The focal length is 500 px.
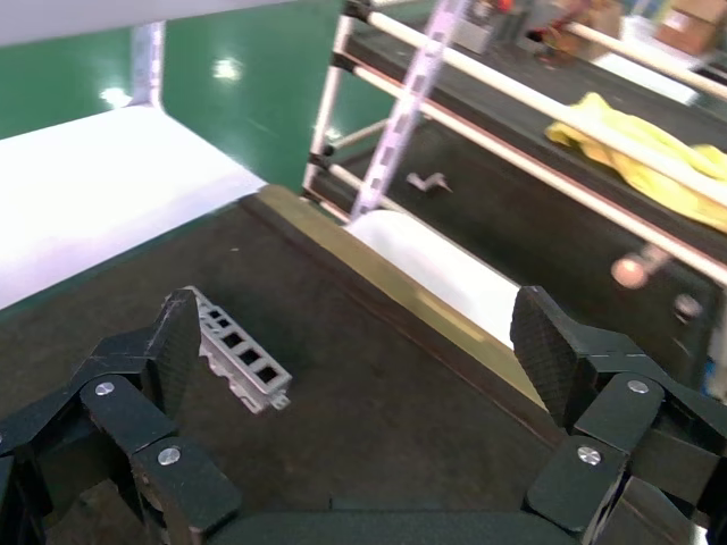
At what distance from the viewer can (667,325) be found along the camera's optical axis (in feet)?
4.359

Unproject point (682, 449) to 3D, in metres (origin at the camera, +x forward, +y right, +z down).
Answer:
(0.103, 0.063, 0.035)

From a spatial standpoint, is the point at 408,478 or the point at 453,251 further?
the point at 453,251

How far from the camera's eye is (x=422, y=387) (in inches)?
17.32

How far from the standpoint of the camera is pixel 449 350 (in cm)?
47.1

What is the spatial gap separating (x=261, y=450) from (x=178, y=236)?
23.5 cm

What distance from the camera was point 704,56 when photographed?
3.171 metres

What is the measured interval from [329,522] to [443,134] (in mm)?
1675

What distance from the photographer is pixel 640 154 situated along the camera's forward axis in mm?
893

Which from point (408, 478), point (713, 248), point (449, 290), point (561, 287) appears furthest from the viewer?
point (561, 287)

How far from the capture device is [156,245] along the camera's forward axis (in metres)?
0.463

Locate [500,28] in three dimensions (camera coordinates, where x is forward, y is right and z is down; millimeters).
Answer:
(1242, 332, -598)

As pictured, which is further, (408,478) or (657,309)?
(657,309)

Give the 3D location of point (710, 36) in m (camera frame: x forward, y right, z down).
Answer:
(3.088, 2.045, -1.396)

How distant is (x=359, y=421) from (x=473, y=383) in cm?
12.0

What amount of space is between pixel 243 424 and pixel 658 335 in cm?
123.4

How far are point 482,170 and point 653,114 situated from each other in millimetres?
470

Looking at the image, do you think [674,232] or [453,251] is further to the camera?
[674,232]

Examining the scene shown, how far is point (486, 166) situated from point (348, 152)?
474 millimetres

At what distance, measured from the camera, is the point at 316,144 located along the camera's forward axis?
1284 mm

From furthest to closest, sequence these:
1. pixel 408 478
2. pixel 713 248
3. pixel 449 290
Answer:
pixel 713 248 > pixel 449 290 > pixel 408 478

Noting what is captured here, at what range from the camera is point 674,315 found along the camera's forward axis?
1370mm

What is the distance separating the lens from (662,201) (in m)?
0.917
